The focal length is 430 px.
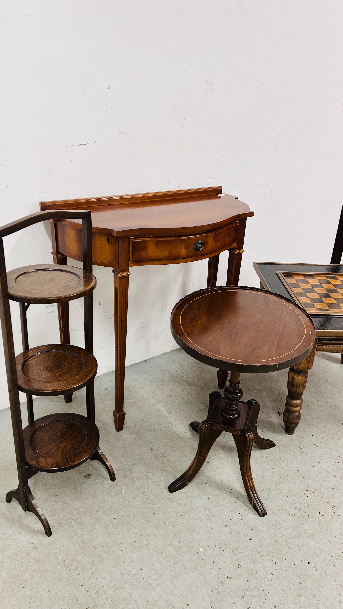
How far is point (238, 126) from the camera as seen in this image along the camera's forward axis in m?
2.59

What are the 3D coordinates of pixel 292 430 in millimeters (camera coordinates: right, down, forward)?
(596, 625, 2125)

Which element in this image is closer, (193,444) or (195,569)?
(195,569)

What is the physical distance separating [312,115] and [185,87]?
1133mm

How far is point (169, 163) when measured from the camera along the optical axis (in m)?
2.34

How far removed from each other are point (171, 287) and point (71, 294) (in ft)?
4.25

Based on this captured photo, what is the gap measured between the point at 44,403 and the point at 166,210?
1174 mm

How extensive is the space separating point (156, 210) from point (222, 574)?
153 cm

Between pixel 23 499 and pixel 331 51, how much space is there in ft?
10.3

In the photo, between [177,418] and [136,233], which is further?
[177,418]

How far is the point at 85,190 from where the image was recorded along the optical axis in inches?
81.4

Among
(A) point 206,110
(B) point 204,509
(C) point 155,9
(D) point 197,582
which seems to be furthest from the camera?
(A) point 206,110

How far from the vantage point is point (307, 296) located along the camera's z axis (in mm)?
2143

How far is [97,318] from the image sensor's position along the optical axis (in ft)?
7.79

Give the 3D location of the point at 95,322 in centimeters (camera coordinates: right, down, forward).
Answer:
(-42, 10, 238)

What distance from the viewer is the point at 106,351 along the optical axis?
2.48 metres

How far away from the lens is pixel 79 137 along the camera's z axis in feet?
6.42

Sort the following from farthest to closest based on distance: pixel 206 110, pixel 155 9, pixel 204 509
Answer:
pixel 206 110
pixel 155 9
pixel 204 509

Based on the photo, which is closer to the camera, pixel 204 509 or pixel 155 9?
pixel 204 509

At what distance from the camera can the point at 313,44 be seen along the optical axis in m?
2.74

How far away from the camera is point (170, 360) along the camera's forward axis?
2709 mm

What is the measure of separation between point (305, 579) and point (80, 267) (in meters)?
1.65

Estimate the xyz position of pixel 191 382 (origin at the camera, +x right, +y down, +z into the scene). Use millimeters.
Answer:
(118, 453, 2498)
